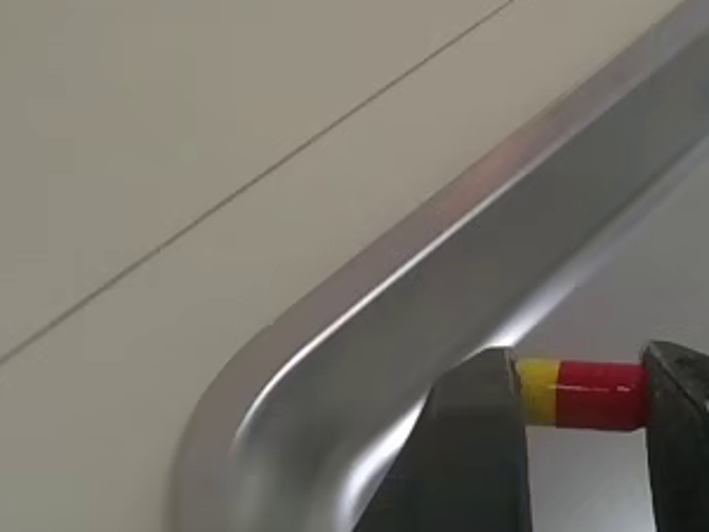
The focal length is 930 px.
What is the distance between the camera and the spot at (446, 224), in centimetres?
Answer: It's about 20.1 centimetres away.
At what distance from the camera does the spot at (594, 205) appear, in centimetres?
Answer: It's 22.0 centimetres away.
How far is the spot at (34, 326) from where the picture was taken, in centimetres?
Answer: It's roughly 23.8 centimetres from the lens.
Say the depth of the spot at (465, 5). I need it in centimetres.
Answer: Close to 29.6 centimetres.
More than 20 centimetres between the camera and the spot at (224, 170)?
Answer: Yes.
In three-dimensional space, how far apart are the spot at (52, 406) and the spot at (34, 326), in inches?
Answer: It's about 1.0 inches.
